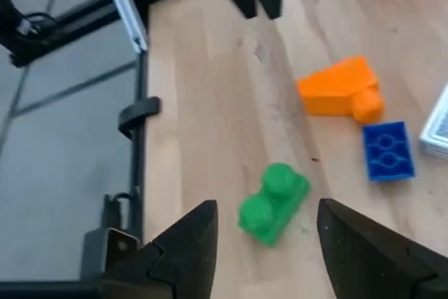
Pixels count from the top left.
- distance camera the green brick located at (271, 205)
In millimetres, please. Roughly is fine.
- about 261 millimeters
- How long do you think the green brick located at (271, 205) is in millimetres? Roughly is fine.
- about 62 millimeters
